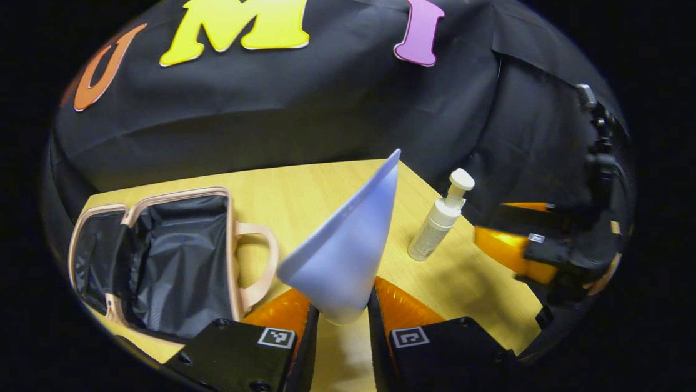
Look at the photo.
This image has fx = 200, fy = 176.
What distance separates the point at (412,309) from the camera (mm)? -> ~91 mm
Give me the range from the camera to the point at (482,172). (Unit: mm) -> ~605 mm
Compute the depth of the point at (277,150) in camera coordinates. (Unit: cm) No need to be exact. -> ~45 cm
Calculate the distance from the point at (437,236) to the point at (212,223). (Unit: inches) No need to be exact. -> ~15 in
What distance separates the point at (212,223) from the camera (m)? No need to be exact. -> ~0.29 m
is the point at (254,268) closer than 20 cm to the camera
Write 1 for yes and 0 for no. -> 0
